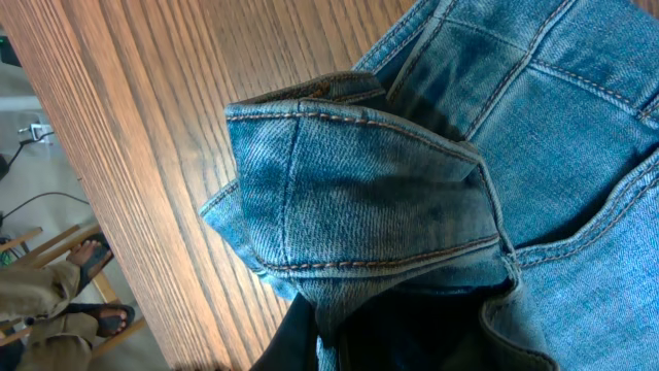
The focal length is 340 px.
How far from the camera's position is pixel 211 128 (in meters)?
0.188

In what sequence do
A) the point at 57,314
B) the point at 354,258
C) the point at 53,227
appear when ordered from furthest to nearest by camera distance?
1. the point at 53,227
2. the point at 57,314
3. the point at 354,258

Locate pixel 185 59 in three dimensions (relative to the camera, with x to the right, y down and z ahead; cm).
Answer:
(-7.9, -6.9, 18.1)

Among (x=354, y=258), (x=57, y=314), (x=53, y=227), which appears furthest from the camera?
(x=53, y=227)

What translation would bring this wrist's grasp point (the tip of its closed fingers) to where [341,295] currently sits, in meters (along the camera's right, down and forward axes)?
(0.003, -0.008, -0.017)

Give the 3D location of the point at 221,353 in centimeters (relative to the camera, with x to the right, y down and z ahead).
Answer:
(-7.8, 12.0, 23.8)

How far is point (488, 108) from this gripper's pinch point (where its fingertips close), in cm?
10.4

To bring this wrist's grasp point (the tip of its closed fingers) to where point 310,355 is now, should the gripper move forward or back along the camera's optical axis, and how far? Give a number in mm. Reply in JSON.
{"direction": "back", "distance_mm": 30}

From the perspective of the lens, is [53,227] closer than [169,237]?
No

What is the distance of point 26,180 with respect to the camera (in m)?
1.443

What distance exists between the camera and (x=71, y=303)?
100.8 cm

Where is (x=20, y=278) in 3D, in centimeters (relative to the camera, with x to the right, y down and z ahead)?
(-82.7, 24.6, 88.2)

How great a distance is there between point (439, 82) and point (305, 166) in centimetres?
9.0

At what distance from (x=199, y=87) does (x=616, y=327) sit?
0.235 metres

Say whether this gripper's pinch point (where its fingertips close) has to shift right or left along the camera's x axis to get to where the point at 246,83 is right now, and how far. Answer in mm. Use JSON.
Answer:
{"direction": "left", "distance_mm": 43}

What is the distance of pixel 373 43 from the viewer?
0.150 meters

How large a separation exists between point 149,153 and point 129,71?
48 millimetres

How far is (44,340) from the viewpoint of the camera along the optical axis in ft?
3.011

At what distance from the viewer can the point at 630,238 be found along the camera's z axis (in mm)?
137

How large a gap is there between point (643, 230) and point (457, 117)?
8.7cm

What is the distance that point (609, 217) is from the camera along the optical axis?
0.136 meters

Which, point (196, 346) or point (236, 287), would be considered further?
point (196, 346)

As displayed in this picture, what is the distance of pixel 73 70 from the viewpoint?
206 mm

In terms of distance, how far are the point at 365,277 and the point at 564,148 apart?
0.356ft

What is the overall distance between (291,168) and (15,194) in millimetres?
1984

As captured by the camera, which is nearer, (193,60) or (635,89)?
(635,89)

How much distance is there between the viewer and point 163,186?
210mm
